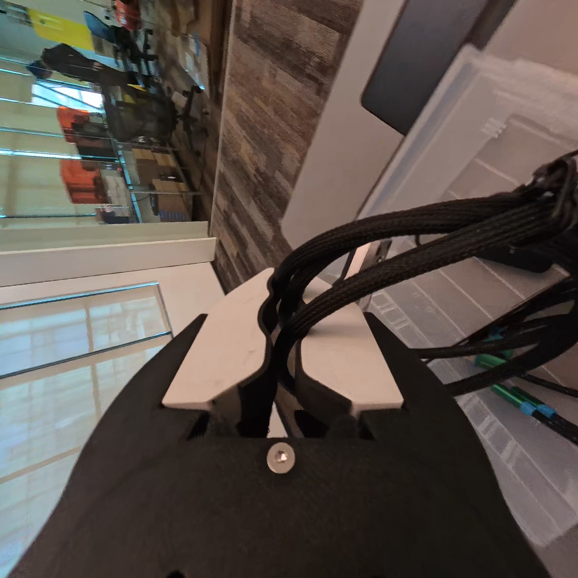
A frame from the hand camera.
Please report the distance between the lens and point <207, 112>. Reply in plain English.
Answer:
About 260.1 cm.
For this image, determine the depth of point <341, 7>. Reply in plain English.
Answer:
Around 109.7 cm.
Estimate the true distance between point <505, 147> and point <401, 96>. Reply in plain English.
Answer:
Close to 13.5 cm.
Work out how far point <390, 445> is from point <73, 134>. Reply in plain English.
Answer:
Best guess: 473.5 cm.
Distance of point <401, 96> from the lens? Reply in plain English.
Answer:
Approximately 28.8 cm.
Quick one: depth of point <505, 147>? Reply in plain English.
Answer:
Estimated at 22.3 cm.
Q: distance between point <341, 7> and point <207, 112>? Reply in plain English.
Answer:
Just about 197.2 cm.
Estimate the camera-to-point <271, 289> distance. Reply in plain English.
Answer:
Approximately 10.9 cm.
